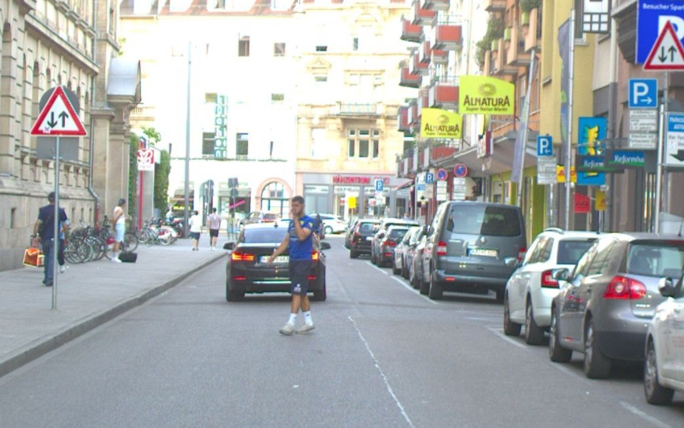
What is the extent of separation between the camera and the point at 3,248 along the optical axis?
166 ft

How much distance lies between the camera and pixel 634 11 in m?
48.6

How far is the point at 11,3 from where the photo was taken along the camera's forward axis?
167 ft

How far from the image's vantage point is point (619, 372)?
22561 mm

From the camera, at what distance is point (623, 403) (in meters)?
20.2

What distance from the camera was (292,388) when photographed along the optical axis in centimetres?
2102

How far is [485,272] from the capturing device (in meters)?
44.7

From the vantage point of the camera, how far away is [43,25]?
58621 millimetres
